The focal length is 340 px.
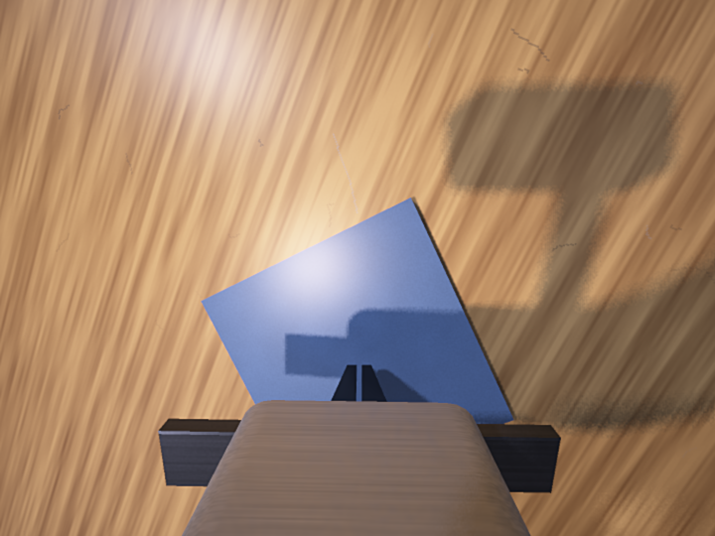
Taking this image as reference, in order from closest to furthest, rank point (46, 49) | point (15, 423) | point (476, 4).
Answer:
point (476, 4)
point (46, 49)
point (15, 423)

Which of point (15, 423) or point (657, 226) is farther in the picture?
point (15, 423)

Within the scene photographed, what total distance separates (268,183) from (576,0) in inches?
5.38

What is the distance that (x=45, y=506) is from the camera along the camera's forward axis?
7.35 inches

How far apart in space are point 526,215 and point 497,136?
0.034 meters

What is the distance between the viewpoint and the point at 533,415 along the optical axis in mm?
147

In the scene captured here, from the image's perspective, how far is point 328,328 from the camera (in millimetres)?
147

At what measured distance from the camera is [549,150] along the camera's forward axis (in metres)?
0.132

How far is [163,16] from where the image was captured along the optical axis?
143 mm

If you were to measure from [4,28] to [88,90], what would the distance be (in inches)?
1.90

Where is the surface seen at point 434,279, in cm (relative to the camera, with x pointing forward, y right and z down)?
(13.8, 3.2, 0.5)

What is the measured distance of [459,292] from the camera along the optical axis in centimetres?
14.4

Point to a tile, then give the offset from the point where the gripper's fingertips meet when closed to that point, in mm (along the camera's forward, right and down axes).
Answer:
(359, 320), offset (7, 0, -19)

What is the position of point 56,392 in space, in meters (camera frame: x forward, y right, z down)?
(0.175, -0.157, 0.065)

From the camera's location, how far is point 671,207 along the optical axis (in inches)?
5.10

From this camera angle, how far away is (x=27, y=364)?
0.575 ft

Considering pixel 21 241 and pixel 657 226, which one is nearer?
pixel 657 226

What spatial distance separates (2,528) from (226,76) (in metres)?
0.279
